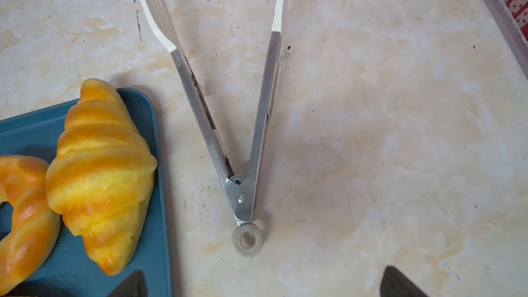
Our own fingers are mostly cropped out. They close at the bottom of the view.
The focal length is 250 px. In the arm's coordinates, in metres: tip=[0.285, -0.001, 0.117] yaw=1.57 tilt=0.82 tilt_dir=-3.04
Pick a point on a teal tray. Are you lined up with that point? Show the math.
Teal tray: pixel (69, 281)
Going straight down, the gripper lands at: (272, 263)
Offset right in the image ≈ -0.164 m
Offset up in the image ≈ -0.013 m
Image right, in the arm's axes = (cos(yaw), sin(yaw)) = (cos(1.57), sin(1.57)) = (0.001, 1.000)
Image up, in the arm's axes = (-sin(yaw), cos(yaw)) = (-1.000, 0.001)
Move = offset right * image right + offset up * image up = -0.164 * (0.001, 1.000) + (-0.013) * (-1.000, 0.001) = (0.013, -0.164) m
New position = tip + move = (0.285, -0.001) + (0.013, -0.164) = (0.298, -0.165) m
Length of the move = sqrt(0.013^2 + (-0.164)^2) = 0.165 m
Lined up (within 0.02 m)? 0.165 >= 0.02, so no
